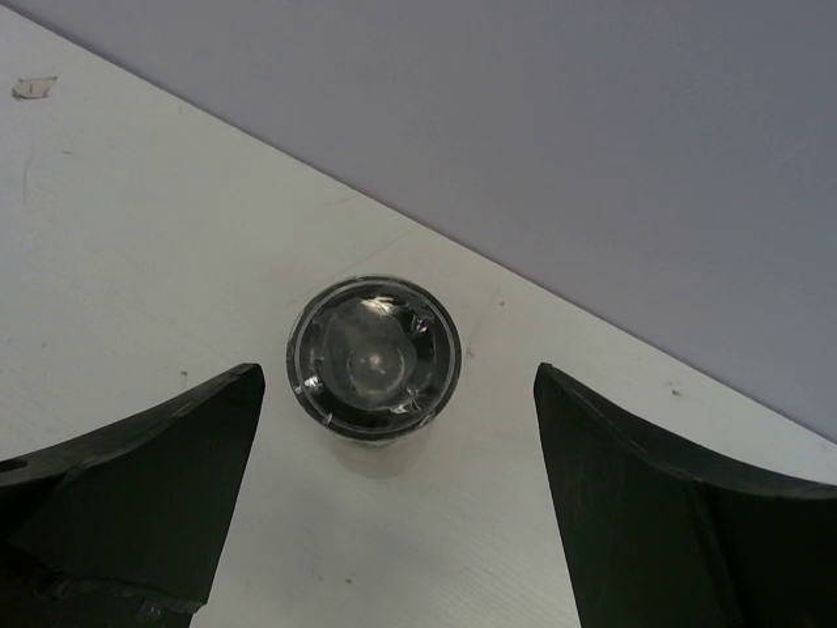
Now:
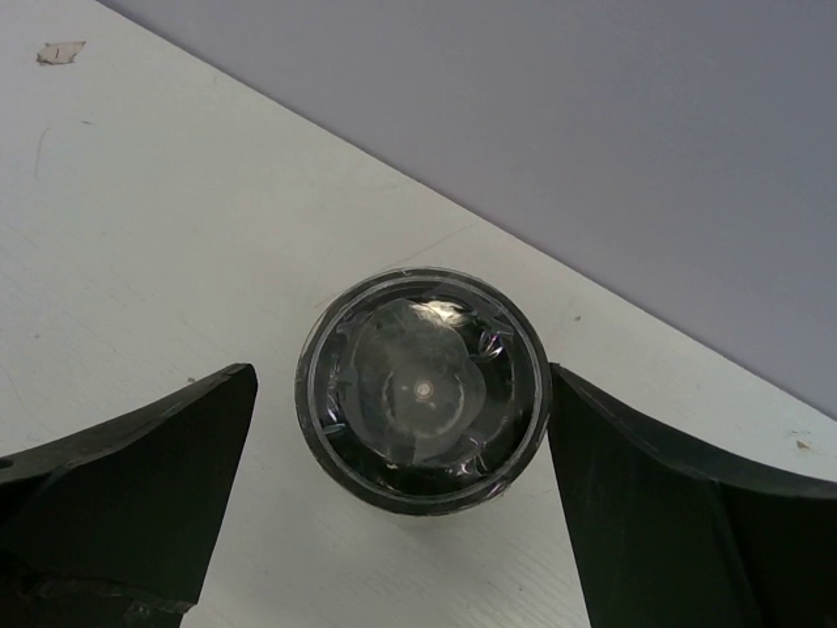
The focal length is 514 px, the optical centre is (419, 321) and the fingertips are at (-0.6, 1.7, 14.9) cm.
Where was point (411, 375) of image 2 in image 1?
[366, 350]
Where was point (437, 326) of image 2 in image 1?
[382, 315]
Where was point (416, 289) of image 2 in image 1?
[366, 290]
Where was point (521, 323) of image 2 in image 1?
[439, 310]
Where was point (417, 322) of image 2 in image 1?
[368, 313]
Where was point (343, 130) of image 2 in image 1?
[300, 153]
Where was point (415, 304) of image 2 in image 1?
[365, 301]
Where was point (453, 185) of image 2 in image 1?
[395, 197]
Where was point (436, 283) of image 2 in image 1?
[379, 285]
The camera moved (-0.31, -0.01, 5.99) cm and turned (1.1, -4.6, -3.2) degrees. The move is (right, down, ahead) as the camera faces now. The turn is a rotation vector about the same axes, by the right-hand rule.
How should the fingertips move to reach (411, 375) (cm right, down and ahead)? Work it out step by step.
Same point in image 1: (366, 350)
Lens distortion: small
Without the rotation = (366, 350) rotated by (-1.1, 4.6, 3.2) degrees = (406, 358)
Shift in y = 358 - 375 = -17 px
Pixels from centre = 358 - 321 = 37 px
Depth = (focal length × move down - pixels from centre × move ahead) / shift = (514 × (-0.01) - 37 × 5.99) / (-17) = (-5.14 - 221.63) / (-17) = -226.77 / (-17) = 13.3 cm
Right of the camera = (x - centre x) × depth / focal length = (411 - 419) × 13.3 / 514 = -0.2 cm
Down from the camera = (y - centre y) × depth / focal length = (375 - 321) × 13.3 / 514 = 1.4 cm
Offset = (right, down, depth) - fingertips = (-0.2, 1.4, 13.3) - (-0.6, 1.7, 14.9) = (0.4, -0.3, -1.6) cm
Between the fingers? maybe
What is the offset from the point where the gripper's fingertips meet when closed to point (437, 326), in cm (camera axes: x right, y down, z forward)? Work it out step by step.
Same point in image 1: (382, 315)
Lens distortion: small
Without the rotation = (382, 315) rotated by (-1.1, 4.6, 3.2) degrees = (423, 324)
Shift in x = 423 - 437 = -14 px
Pixels from centre = 423 - 419 = 4 px
Depth = (focal length × move right - pixels from centre × move ahead) / shift = (514 × (-0.31) - 4 × 5.99) / (-14) = (-159.34 - 23.96) / (-14) = -183.3 / (-14) = 13.1 cm
Right of the camera = (x - centre x) × depth / focal length = (437 - 419) × 13.1 / 514 = 0.5 cm
Down from the camera = (y - centre y) × depth / focal length = (326 - 321) × 13.1 / 514 = 0.1 cm
Offset = (right, down, depth) - fingertips = (0.5, 0.1, 13.1) - (-0.6, 1.7, 14.9) = (1.1, -1.6, -1.8) cm
Between the fingers? no
